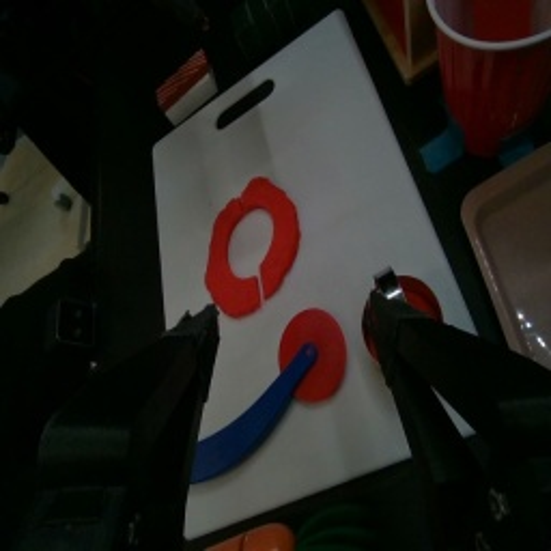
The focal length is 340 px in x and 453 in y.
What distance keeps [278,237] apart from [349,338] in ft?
0.335

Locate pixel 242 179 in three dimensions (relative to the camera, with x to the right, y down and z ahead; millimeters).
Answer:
(-40, -79, 378)

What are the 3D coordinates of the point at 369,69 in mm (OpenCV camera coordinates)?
(97, -163, 358)

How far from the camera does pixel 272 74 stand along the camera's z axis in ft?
1.334

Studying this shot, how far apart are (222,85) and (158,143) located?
10.8 centimetres

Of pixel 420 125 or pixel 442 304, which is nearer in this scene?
pixel 442 304

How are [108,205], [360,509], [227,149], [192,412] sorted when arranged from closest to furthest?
[192,412], [360,509], [227,149], [108,205]

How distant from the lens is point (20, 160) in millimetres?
2132

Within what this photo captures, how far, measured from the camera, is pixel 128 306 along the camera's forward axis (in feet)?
1.310

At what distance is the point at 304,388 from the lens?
0.280 metres

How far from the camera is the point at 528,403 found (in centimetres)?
7.2

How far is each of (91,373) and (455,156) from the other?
0.423m

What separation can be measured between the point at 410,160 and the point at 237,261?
7.09 inches

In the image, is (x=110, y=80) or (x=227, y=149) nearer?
(x=227, y=149)

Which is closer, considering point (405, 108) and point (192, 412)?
point (192, 412)

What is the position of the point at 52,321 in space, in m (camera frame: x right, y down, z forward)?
(-0.259, 0.041, 0.385)

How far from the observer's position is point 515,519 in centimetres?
6.9

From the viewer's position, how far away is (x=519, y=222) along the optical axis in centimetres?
25.6

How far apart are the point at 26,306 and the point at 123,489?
0.627 m

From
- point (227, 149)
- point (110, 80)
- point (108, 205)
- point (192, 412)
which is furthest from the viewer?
point (110, 80)

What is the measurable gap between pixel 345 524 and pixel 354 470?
0.031 meters

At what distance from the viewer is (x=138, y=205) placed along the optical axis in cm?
44.7

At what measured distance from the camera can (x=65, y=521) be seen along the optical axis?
6.6 centimetres
